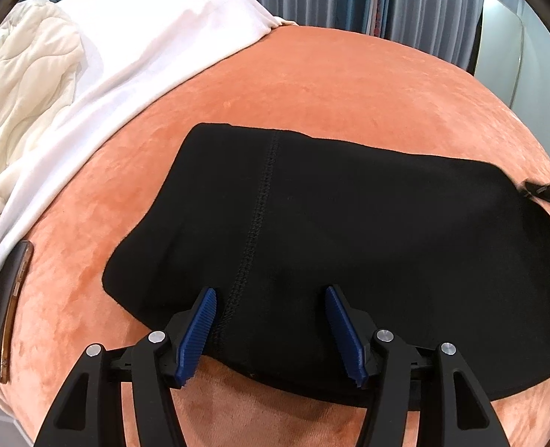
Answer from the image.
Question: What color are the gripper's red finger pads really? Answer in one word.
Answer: Blue

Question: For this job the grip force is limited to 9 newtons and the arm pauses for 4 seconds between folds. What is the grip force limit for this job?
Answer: The grip force is limited to 9 newtons.

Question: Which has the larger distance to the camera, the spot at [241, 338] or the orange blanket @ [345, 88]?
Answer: Looks like the orange blanket @ [345, 88].

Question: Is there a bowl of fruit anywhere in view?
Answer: No, there is no bowl of fruit in view.

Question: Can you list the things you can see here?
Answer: Dark garment, orange surface, white cloth, cream padded fabric, gripper fingers

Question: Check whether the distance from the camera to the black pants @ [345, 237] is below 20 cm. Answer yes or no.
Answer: yes

